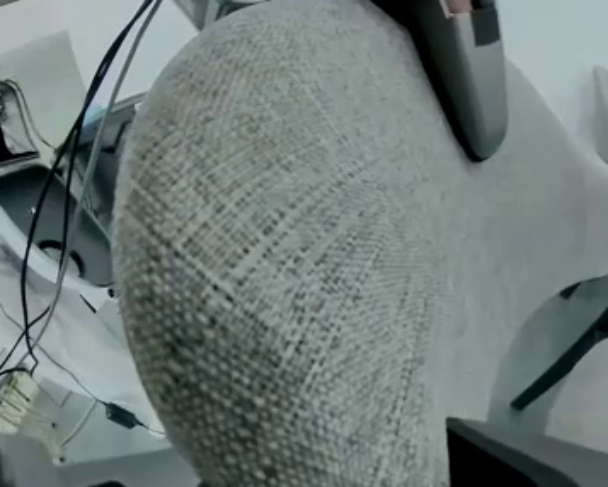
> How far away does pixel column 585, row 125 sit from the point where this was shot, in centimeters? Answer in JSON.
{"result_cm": 55.1}
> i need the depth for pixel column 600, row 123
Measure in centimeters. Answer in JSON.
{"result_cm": 39.3}
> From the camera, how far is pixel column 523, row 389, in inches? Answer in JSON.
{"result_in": 20.9}
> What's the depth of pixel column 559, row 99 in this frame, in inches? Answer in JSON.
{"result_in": 22.7}
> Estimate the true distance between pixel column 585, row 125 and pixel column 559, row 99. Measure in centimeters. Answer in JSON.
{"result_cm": 14.2}
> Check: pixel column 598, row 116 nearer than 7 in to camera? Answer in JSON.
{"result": false}
